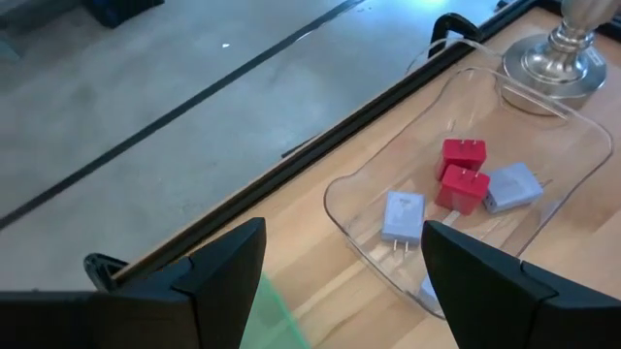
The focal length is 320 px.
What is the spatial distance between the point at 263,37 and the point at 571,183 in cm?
190.5

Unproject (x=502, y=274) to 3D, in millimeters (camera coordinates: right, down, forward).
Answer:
(40, 21, 67)

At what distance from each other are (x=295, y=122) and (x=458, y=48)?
1.127m

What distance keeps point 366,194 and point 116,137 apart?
177.6 centimetres

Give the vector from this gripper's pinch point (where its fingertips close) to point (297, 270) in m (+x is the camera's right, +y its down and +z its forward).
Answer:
(-0.030, 0.096, 0.279)

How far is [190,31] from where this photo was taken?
209.7 centimetres

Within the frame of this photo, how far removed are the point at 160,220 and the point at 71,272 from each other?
0.441 meters

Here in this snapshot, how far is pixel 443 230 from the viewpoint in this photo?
0.310 feet

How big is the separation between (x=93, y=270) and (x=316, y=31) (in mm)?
1838

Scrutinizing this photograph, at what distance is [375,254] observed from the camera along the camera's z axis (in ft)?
1.254

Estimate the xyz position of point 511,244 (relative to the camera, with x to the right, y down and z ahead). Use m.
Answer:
(0.231, 0.078, 0.363)

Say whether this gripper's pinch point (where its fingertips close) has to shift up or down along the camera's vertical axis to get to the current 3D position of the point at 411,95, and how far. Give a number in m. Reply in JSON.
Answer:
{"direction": "up", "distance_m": 0.147}

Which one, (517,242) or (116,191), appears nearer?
(517,242)

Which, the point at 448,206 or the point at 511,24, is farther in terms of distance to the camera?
the point at 511,24

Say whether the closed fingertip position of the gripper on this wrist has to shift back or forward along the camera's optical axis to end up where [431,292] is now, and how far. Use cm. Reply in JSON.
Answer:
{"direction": "forward", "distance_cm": 18.8}

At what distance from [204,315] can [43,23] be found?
3.394m

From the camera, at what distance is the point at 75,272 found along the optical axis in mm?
1377

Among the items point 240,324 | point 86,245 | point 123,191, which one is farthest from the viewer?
point 123,191

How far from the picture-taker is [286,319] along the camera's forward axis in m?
0.363

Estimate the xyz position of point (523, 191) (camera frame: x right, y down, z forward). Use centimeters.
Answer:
(24.6, 1.6, 36.4)

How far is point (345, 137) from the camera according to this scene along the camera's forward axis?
46.6 cm

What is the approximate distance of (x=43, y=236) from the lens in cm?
149.7

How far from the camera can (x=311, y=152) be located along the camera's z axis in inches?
17.83

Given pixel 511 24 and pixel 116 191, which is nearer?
pixel 511 24

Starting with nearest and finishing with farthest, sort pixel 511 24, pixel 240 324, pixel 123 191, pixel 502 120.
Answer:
pixel 240 324
pixel 502 120
pixel 511 24
pixel 123 191

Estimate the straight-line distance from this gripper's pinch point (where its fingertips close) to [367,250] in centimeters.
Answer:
29.1

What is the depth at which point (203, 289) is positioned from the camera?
2.43 inches
